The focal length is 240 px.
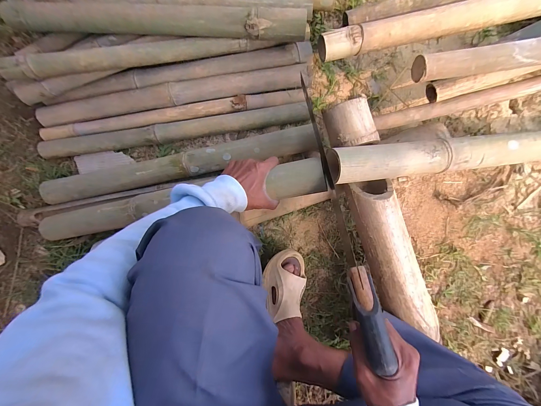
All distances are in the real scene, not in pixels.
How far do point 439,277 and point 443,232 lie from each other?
11.4cm

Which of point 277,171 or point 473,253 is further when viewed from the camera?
point 473,253

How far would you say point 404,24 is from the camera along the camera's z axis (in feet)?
1.43

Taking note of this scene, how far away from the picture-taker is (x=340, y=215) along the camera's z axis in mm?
612

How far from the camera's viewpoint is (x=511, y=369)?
56.8 centimetres

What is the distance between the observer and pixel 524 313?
596 mm

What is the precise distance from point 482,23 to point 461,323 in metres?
0.65

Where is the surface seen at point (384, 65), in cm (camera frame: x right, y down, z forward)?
(29.4, -35.5, 62.2)

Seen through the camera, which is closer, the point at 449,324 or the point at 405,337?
the point at 405,337

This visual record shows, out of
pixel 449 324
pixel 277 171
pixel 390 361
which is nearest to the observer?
pixel 390 361

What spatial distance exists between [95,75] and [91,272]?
1.736 feet

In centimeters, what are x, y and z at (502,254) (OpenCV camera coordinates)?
(58.3, 12.9, 60.4)

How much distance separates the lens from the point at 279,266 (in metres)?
0.54

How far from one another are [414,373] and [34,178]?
894mm

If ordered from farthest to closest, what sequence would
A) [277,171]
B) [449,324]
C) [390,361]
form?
[449,324] → [277,171] → [390,361]

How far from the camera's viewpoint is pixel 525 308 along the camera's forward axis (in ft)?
1.95

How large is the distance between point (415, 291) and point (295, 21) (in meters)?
0.60

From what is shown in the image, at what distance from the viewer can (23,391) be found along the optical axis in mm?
158

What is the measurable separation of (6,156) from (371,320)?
0.91m

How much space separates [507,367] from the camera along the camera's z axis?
572 mm

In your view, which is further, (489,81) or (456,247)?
(456,247)

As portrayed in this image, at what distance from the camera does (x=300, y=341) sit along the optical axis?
491 millimetres

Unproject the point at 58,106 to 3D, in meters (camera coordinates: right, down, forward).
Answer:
(-0.527, -0.240, 0.598)
